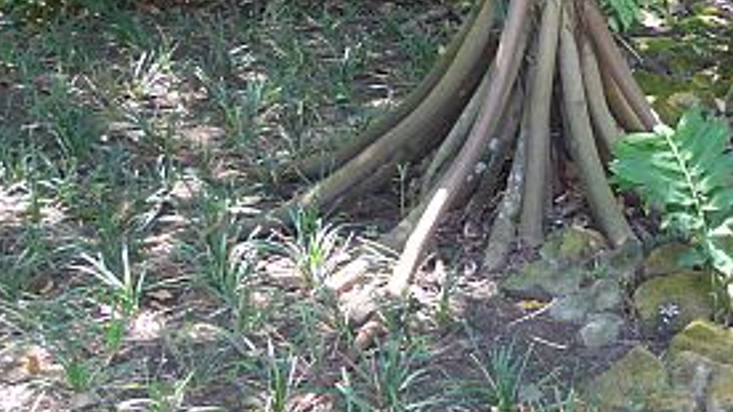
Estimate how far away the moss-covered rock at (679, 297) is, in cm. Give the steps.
Edge pixels: (631, 300), (715, 300)
True span: about 22.1 cm
Span in the image = 715 - 631 = 84 px
Focal length: about 1670 px
Distance = focal length * true span / span in the image = 1670 * 22.1 / 84 = 439.4 cm
